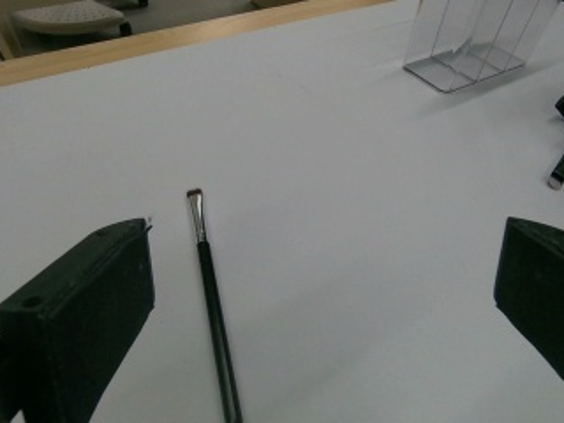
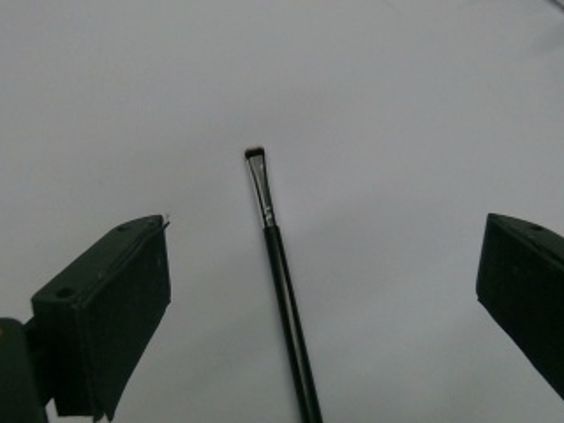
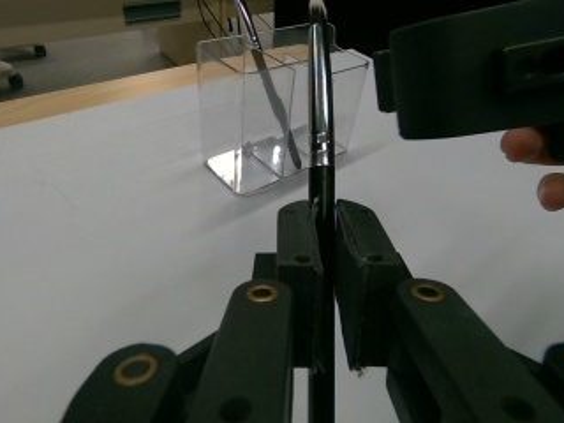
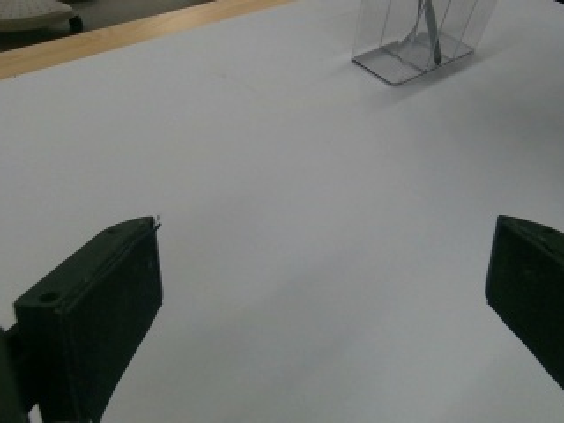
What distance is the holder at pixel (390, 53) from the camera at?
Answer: 33.3cm
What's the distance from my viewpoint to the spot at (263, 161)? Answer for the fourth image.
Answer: 27.4cm
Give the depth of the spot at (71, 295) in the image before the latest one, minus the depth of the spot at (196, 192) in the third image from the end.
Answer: 3.9cm
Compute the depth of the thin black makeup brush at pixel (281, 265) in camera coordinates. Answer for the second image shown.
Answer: 16.7cm
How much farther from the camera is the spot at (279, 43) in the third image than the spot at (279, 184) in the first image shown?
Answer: 5.0cm
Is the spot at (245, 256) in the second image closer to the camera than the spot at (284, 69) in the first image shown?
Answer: yep
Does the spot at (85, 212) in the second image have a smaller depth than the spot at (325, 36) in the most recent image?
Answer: yep
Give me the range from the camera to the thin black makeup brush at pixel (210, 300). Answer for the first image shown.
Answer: 20.1cm
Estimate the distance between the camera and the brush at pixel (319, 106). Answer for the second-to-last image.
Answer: 9.2cm
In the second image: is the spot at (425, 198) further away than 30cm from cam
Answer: nope
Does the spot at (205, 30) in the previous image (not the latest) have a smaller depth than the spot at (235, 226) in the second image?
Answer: nope
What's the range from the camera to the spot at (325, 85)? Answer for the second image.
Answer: 22.4cm
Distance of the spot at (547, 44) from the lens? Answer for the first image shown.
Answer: 42.5cm
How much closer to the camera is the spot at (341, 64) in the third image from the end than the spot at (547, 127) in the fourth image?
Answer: 7.9cm
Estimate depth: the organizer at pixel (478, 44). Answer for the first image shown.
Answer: 32.3cm
